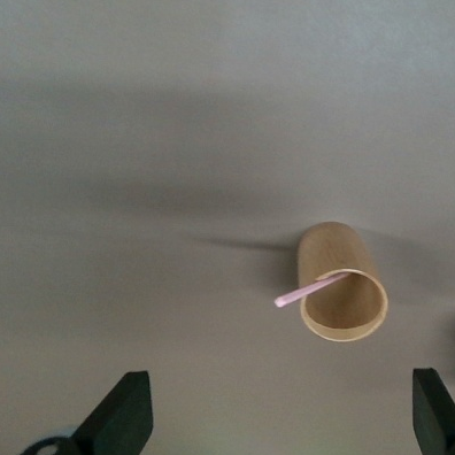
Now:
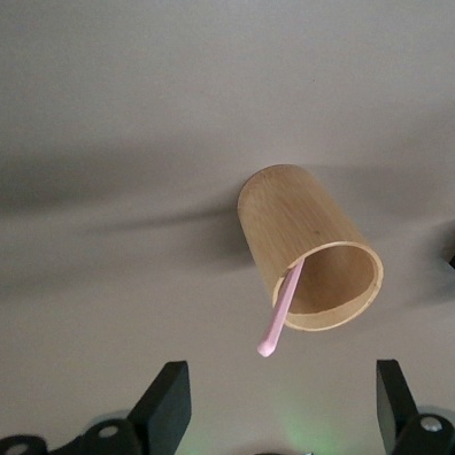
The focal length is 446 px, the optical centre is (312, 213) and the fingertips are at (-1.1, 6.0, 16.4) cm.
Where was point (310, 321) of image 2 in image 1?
[327, 331]
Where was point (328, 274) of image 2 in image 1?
[352, 306]
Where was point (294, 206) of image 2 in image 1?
[334, 245]
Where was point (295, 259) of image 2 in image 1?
[322, 274]
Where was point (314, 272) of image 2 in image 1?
[342, 304]
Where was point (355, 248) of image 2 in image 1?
[367, 280]
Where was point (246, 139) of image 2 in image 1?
[314, 198]
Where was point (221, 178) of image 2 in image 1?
[290, 223]
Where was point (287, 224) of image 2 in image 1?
[325, 255]
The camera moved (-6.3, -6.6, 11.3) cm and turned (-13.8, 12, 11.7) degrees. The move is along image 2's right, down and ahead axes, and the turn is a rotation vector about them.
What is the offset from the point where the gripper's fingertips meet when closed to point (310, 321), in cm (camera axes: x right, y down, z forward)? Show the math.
Match in image 1: (327, 331)
Lens distortion: small
Without the rotation = (327, 331) rotated by (13.8, -12, -11.7) degrees = (246, 226)
Shift in y = 226 - 321 = -95 px
Pixels from centre = 226 - 213 = 13 px
Depth = (focal length * move down - pixels from centre * move ahead) / shift = (446 * (-6.6) - 13 * 11.3) / (-95) = (-2943.6 - 146.9) / (-95) = -3090.5 / (-95) = 32.5 cm
Right of the camera = (x - centre x) * depth / focal length = (310 - 312) * 32.5 / 446 = -0.1 cm
Down from the camera = (y - centre y) * depth / focal length = (321 - 213) * 32.5 / 446 = 7.9 cm
Offset = (right, down, depth) - fingertips = (-0.1, 7.9, 32.5) - (-1.1, 6.0, 16.4) = (1.0, 1.9, 16.1) cm
If I closed now, would that point be between the fingertips? no
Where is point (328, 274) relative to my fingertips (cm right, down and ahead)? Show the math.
Match in image 1: (352, 306)
Lens distortion: small
Without the rotation = (352, 306) rotated by (13.8, -12, -11.7) degrees = (265, 197)
Shift in y = 197 - 274 = -77 px
Pixels from centre = 197 - 213 = -16 px
Depth = (focal length * move down - pixels from centre * move ahead) / shift = (446 * (-6.6) - (-16) * 11.3) / (-77) = (-2943.6 - (-180.8)) / (-77) = -2762.8 / (-77) = 35.9 cm
Right of the camera = (x - centre x) * depth / focal length = (328 - 312) * 35.9 / 446 = 1.3 cm
Down from the camera = (y - centre y) * depth / focal length = (274 - 213) * 35.9 / 446 = 4.9 cm
Offset = (right, down, depth) - fingertips = (1.3, 4.9, 35.9) - (-1.1, 6.0, 16.4) = (2.4, -1.1, 19.5) cm
If I closed now, would that point be between the fingertips? no
